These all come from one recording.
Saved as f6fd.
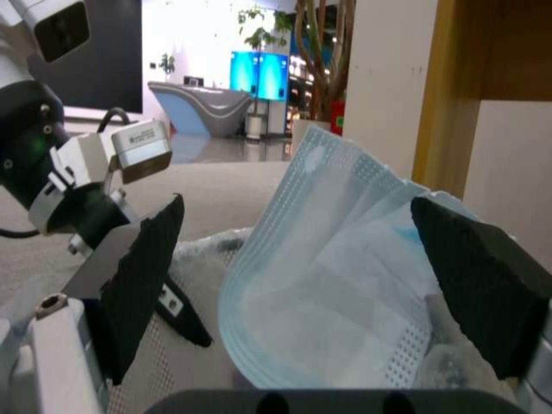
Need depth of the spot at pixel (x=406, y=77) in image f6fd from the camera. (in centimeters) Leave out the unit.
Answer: 118.0
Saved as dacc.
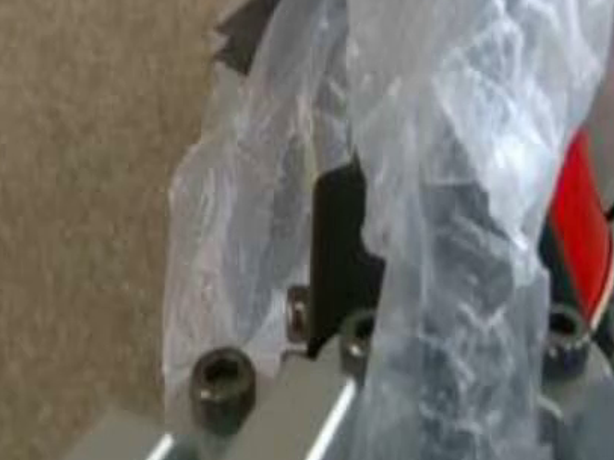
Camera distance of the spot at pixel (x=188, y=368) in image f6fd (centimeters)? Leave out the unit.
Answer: 21.5
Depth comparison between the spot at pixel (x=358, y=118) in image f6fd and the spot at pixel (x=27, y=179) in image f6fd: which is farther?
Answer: spot at pixel (x=358, y=118) in image f6fd
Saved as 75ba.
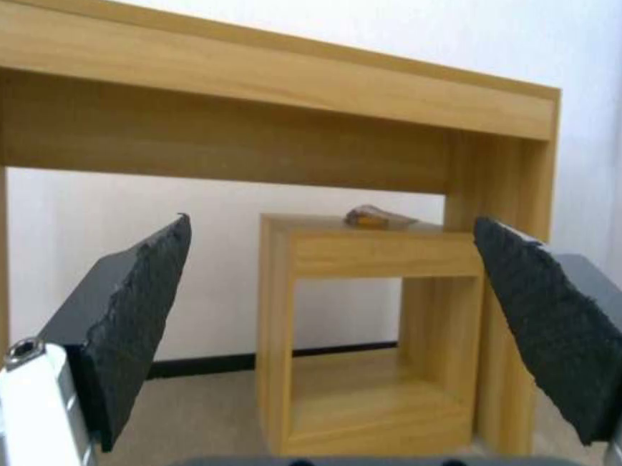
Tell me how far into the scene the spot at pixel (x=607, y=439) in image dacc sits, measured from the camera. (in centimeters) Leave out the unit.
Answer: 9.0
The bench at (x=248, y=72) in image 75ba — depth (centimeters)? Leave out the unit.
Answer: 65.7
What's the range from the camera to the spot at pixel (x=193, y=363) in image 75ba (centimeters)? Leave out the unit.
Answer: 133.7
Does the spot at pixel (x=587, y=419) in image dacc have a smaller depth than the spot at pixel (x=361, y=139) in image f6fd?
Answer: yes
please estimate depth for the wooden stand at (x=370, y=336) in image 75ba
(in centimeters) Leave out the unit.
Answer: 156.0
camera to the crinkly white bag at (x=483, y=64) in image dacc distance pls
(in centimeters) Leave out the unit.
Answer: 10.3
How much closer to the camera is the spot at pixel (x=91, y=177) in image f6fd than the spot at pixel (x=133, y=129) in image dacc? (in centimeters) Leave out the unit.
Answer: 26.2
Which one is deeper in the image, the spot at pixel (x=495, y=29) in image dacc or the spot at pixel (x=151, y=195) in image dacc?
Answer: spot at pixel (x=151, y=195) in image dacc
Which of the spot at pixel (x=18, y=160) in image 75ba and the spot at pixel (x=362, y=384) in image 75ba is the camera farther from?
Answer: spot at pixel (x=362, y=384) in image 75ba
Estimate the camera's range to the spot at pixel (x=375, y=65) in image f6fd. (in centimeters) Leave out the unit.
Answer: 126.2
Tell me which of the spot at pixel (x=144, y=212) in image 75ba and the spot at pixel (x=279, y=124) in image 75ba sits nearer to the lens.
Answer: spot at pixel (x=279, y=124) in image 75ba
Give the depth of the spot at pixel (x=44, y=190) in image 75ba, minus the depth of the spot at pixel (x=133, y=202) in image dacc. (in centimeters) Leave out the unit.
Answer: 67.9
